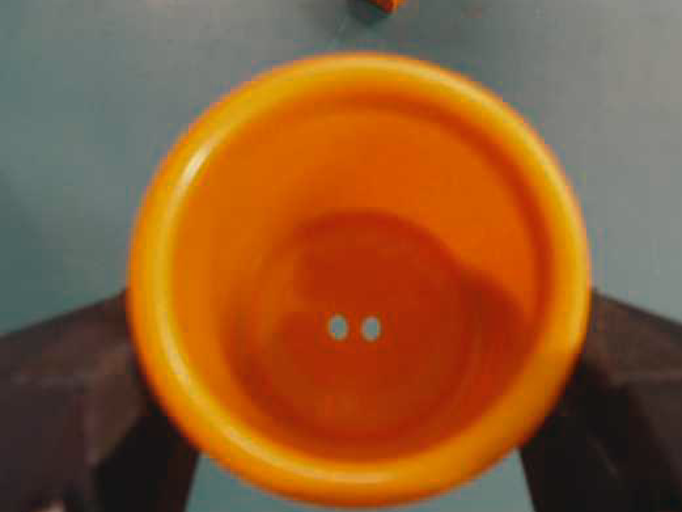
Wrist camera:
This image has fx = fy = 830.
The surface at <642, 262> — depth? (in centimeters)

30.4

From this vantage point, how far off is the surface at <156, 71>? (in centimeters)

31.8

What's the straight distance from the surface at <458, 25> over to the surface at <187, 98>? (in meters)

0.111

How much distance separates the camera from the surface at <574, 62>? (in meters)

0.328

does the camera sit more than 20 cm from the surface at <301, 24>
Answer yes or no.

Yes

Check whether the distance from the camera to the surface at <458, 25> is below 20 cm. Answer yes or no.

No

